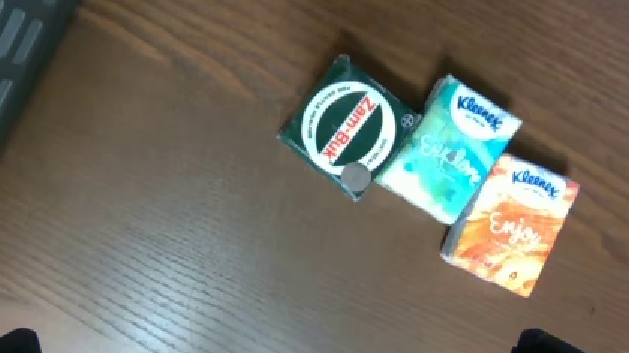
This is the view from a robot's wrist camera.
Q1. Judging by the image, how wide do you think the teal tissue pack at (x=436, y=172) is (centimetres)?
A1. 4.8 cm

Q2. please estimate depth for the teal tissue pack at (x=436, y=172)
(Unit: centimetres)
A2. 28.0 cm

